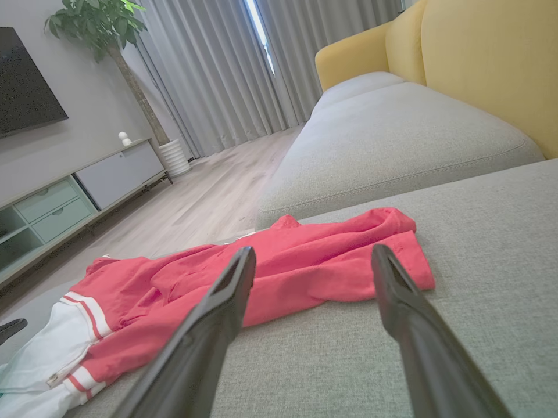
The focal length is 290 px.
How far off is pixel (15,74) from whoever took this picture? 2.24 m.
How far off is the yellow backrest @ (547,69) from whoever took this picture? 0.42 m.
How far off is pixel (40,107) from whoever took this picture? 2.35 m.
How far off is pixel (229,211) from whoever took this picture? 1.70 m.
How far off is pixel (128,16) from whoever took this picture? 2.93 m.
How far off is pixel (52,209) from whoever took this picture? 1.96 m.
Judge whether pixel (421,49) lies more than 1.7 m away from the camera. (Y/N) N.
